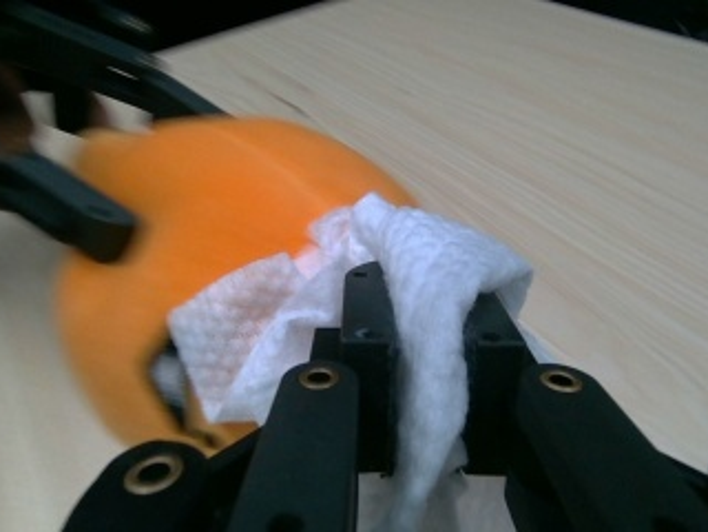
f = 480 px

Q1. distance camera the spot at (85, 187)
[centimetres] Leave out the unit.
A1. 12.4

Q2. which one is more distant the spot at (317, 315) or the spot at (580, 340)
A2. spot at (580, 340)

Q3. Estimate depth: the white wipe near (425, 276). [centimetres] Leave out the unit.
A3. 8.9

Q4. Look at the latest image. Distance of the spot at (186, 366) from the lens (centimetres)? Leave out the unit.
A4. 9.8

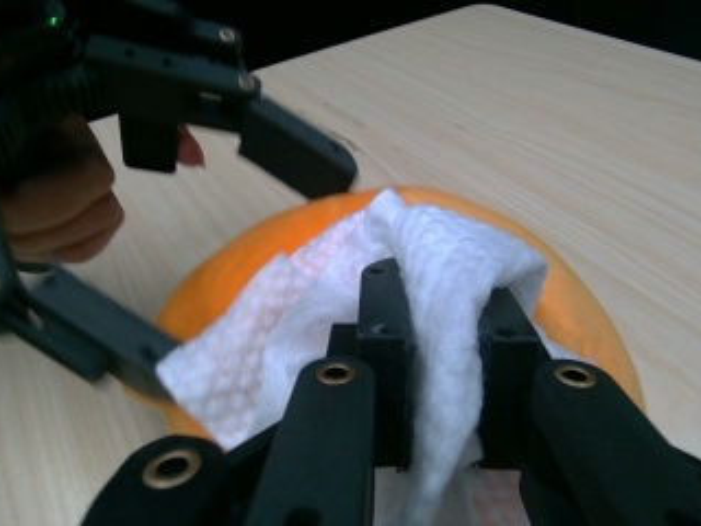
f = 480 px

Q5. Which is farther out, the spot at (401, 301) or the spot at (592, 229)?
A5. spot at (592, 229)

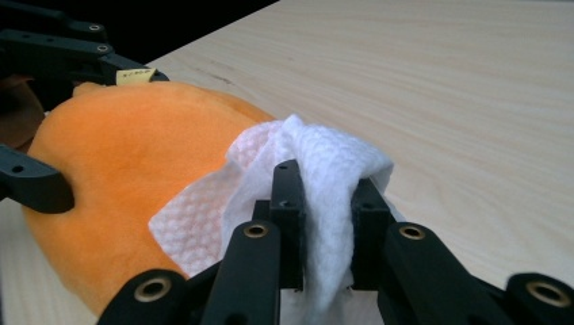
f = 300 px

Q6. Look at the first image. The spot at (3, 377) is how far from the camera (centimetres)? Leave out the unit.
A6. 21.4

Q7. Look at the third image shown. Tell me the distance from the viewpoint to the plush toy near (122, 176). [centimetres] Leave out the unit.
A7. 10.4

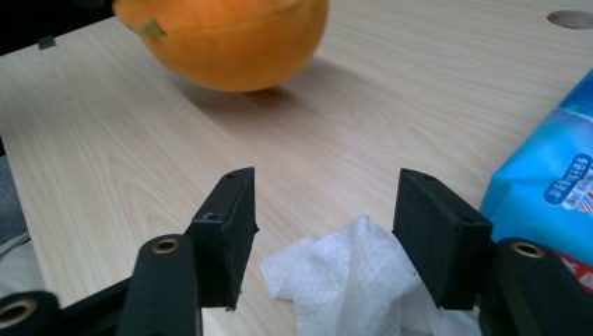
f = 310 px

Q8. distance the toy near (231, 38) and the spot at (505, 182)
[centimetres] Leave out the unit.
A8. 17.8

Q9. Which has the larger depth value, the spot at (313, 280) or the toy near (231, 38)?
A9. toy near (231, 38)

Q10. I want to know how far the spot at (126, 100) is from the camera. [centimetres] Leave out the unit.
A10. 31.7

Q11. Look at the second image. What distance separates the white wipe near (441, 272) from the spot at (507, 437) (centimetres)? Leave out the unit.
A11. 3.0

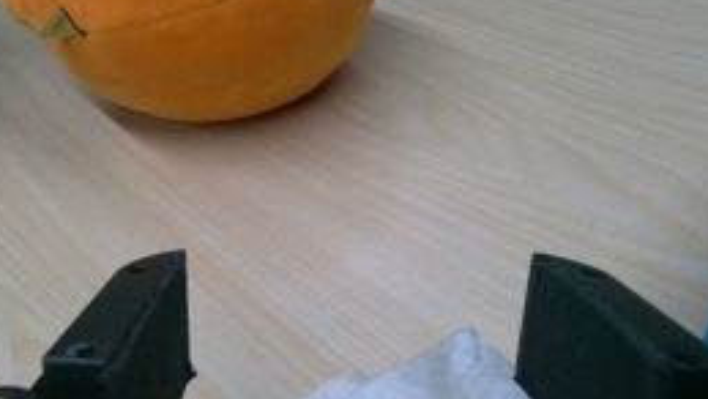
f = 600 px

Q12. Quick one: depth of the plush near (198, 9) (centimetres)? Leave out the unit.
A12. 20.2

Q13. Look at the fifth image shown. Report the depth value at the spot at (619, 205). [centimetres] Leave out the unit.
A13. 20.4

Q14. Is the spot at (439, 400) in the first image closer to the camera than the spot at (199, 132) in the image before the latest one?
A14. yes

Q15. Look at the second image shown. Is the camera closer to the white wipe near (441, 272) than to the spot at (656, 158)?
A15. yes

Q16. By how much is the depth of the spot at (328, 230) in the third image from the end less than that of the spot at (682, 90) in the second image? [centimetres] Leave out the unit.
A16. 30.8

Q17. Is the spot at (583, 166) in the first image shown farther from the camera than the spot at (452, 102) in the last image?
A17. yes

